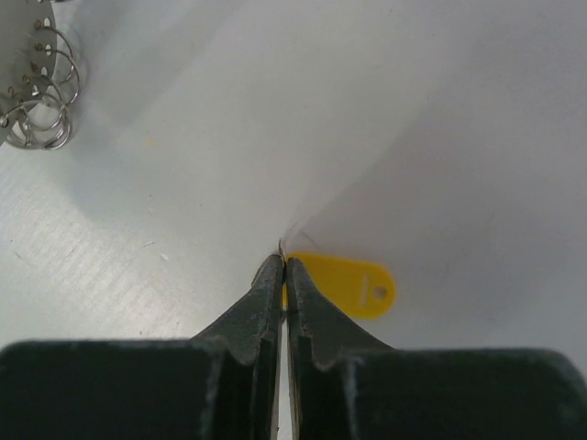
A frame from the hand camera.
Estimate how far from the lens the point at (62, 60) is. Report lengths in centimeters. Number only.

15.7

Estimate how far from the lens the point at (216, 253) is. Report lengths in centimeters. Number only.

15.7

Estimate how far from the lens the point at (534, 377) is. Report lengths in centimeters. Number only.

3.2

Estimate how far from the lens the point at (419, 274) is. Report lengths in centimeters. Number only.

15.5

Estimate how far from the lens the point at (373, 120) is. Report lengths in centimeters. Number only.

15.6

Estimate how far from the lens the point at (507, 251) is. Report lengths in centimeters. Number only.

15.5

